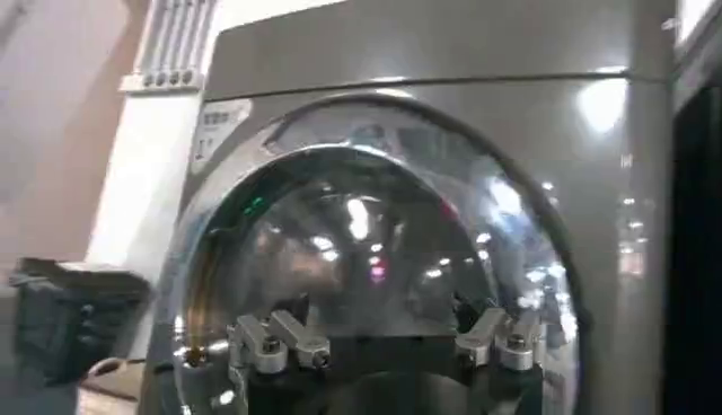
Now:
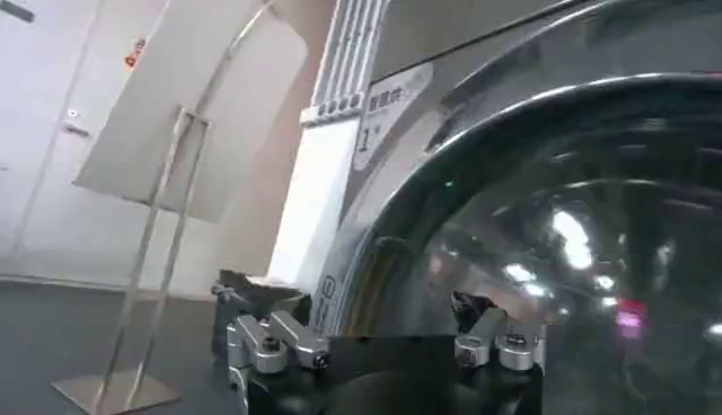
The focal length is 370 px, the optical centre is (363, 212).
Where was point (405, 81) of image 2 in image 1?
[232, 109]
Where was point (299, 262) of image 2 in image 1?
[128, 243]
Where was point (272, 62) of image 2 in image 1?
[84, 24]
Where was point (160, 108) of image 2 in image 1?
out of view
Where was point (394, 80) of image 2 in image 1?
[223, 105]
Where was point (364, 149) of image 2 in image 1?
[200, 156]
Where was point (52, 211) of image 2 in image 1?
out of view
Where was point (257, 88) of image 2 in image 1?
[65, 52]
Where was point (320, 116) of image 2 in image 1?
[147, 87]
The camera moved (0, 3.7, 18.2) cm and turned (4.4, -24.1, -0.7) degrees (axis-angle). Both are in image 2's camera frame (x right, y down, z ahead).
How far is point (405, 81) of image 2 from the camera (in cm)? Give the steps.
Same point in image 1: (232, 109)
Lens distortion: small
With the camera's turn undone = (232, 109) rotated by (-4.4, 24.1, 0.7) degrees = (395, 143)
Disparity in y = 143 - 81 = 62 px
Pixels from centre = 143 - 212 = -69 px
Depth = (focal length · move down - pixels from centre · move ahead) / disparity = (370 · 3.7 - (-69) · 18.2) / 62 = (1369 - (-1255.8)) / 62 = 2624.8 / 62 = 42.3 cm
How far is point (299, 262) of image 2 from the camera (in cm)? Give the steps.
Same point in image 1: (128, 243)
Lens distortion: small
With the camera's turn undone = (128, 243) rotated by (-4.4, 24.1, 0.7) degrees = (307, 264)
Disparity in x = 307 - 299 = 8 px, too small to triangulate
Depth by eye ≈ 195.4 cm
